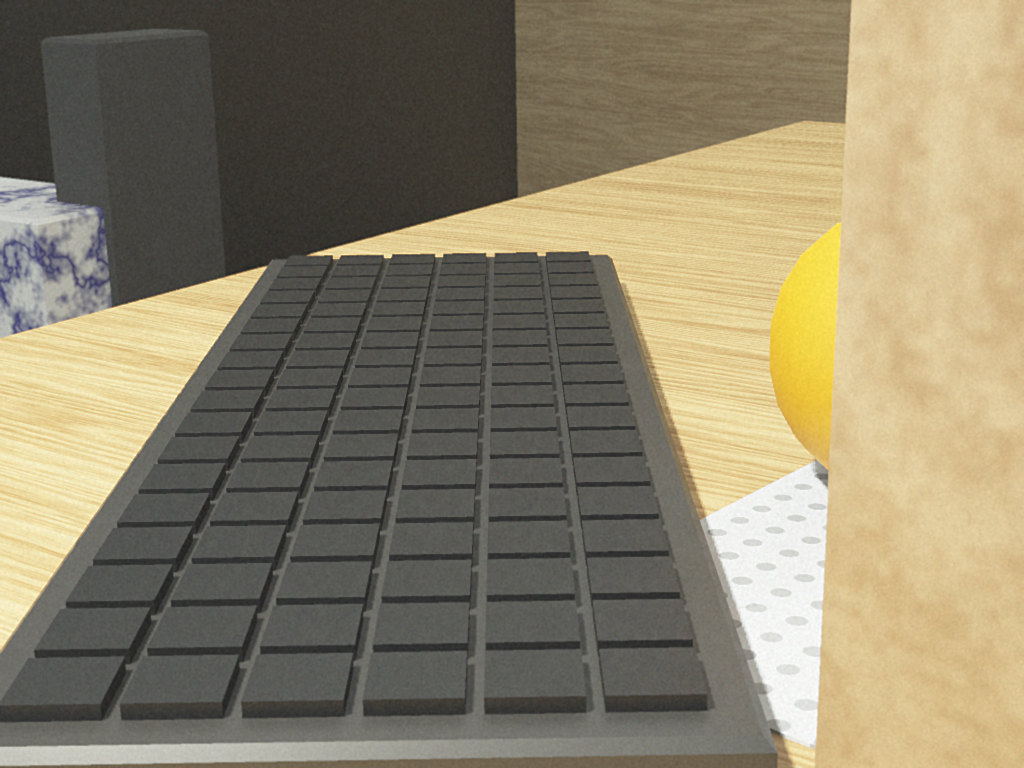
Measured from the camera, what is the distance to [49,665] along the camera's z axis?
0.248 meters

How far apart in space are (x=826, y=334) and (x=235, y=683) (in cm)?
15.5

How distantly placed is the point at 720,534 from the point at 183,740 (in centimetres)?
14.7

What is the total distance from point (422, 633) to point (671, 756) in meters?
0.051

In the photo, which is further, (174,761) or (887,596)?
(174,761)

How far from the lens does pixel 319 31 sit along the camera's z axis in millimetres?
3852

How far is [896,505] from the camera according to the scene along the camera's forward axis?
19.9cm

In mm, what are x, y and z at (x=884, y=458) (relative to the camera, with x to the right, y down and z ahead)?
(49, 10, 199)

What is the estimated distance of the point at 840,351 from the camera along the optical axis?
20.0cm

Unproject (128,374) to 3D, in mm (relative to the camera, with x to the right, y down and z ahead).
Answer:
(-120, -3, 473)

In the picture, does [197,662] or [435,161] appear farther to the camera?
[435,161]

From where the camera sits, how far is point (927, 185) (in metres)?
0.185

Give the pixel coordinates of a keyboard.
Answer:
[396,546]

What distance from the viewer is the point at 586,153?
4.138 meters

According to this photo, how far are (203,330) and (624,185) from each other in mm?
339

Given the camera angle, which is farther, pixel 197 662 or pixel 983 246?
pixel 197 662

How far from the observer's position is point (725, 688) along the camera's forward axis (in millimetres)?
244

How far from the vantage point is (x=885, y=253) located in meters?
0.192
